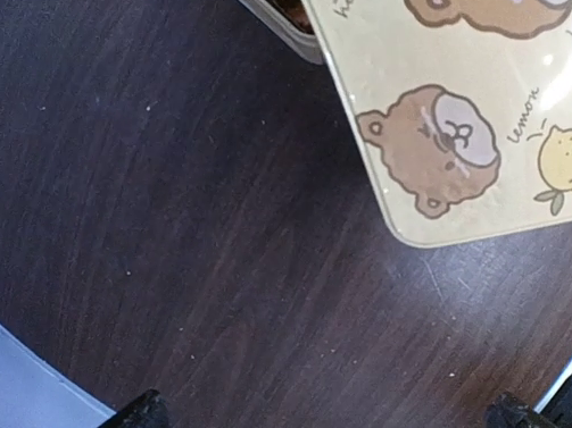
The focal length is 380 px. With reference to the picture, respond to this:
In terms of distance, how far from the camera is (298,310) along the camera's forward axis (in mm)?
278

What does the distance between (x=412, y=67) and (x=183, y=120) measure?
18.4cm

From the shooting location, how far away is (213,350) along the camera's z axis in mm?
293

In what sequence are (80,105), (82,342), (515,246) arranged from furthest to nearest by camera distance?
(82,342), (80,105), (515,246)

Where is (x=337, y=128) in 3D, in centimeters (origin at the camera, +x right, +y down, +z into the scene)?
(3.5, -5.8, 25.6)

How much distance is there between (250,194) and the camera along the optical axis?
0.270 m

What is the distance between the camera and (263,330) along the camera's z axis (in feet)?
0.934

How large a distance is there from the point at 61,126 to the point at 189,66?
0.411 ft

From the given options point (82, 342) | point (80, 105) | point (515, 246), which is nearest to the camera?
point (515, 246)

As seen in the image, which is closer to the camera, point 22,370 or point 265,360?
point 265,360

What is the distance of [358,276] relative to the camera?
0.269 metres

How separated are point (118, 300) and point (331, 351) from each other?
0.180 meters

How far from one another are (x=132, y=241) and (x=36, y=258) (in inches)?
4.48

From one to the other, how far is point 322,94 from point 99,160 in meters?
0.181

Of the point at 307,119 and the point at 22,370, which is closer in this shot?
the point at 307,119

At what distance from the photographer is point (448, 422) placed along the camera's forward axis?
27.8 cm

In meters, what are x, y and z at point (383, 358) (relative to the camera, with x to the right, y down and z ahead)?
(0.075, 0.112, 0.276)

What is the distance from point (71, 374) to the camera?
0.321 metres

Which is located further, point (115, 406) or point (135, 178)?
point (115, 406)

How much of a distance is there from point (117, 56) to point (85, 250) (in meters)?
0.161

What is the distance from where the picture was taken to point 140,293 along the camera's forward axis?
0.965 feet

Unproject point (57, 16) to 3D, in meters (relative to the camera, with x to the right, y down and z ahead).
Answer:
(-0.207, -0.174, 0.271)

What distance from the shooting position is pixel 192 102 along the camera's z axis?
266 millimetres
